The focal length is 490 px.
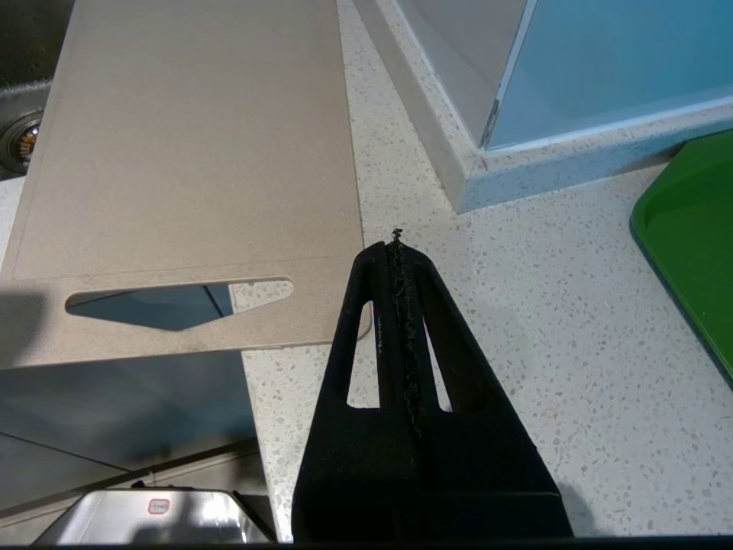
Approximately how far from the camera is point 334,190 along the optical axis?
377 millimetres

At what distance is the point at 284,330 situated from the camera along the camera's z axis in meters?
0.32

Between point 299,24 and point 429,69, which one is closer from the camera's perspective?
point 429,69

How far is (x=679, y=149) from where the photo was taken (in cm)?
37.7

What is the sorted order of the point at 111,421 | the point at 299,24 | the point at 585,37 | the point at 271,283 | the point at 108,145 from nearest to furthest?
the point at 585,37 < the point at 271,283 < the point at 108,145 < the point at 299,24 < the point at 111,421

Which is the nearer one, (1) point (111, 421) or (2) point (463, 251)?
(2) point (463, 251)

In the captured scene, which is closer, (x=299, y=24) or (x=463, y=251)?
(x=463, y=251)

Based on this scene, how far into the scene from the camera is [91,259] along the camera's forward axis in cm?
35.0

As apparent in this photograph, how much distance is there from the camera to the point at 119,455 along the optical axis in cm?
85.0

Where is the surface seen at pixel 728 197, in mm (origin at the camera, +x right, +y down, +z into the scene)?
(265, -57, 375)

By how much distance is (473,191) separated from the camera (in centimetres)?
35.0

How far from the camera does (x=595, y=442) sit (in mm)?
296

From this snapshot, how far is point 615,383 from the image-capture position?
12.33 inches

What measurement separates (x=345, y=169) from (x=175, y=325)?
0.563ft

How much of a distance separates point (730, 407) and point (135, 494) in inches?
33.58

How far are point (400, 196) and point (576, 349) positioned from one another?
0.532ft

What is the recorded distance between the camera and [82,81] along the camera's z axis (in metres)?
0.42

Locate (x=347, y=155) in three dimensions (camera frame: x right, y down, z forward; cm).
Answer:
(-1.7, -9.4, 39.1)

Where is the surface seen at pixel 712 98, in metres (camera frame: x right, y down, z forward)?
(0.242, -0.124, 0.358)

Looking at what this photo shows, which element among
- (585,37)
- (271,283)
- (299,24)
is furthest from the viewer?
(299,24)

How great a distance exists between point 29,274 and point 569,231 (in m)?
0.39

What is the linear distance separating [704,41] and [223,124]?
33.4 centimetres

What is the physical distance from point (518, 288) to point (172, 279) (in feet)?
0.79
